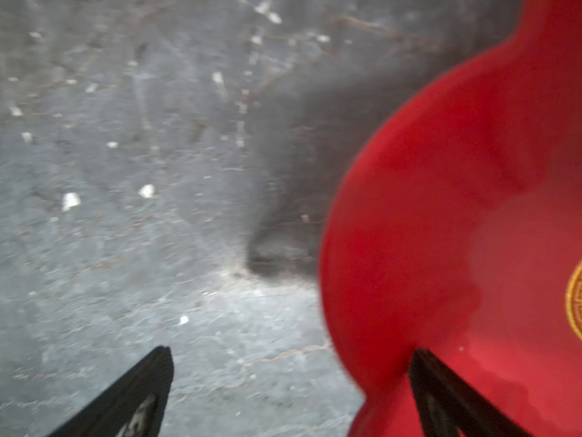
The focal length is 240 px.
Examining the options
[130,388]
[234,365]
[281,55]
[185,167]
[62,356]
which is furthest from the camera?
[62,356]

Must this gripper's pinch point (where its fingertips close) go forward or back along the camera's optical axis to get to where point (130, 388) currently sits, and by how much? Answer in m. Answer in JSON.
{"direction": "back", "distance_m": 0.023}

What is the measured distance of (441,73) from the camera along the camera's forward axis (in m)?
0.090

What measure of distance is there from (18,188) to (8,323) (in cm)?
10.5

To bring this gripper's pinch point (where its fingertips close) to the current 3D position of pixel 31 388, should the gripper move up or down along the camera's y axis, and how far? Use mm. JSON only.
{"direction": "down", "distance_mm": 76}

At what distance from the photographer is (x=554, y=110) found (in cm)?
8.5

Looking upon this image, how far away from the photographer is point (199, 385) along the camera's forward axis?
15.5 cm

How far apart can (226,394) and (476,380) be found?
0.444 feet

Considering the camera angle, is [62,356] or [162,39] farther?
[62,356]

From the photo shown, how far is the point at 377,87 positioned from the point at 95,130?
13.8 centimetres

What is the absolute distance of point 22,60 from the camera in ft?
0.410

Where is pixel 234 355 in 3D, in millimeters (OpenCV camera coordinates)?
(-33, 75, 143)

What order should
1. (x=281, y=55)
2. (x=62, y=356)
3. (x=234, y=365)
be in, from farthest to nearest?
1. (x=62, y=356)
2. (x=234, y=365)
3. (x=281, y=55)

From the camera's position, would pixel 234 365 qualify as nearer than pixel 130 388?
No

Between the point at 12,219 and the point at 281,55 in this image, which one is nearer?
the point at 281,55

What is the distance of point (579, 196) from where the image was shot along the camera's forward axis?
0.295 ft

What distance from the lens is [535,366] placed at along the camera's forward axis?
107 millimetres

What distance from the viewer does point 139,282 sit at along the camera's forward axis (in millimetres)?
145

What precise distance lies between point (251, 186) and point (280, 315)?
0.212 ft

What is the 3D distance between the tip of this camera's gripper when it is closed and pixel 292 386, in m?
0.060

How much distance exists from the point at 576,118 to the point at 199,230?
0.158 meters

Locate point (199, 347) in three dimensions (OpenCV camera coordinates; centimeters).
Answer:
(-5.5, 7.3, 14.7)

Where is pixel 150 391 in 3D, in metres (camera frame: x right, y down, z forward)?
(-0.046, 0.053, 0.080)

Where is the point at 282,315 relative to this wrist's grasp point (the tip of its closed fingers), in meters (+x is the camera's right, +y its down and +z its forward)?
(-0.004, -0.002, 0.035)

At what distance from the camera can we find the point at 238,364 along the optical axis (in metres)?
0.144

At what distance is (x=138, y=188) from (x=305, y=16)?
10.9 cm

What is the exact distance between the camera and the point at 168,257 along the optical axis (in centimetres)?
13.6
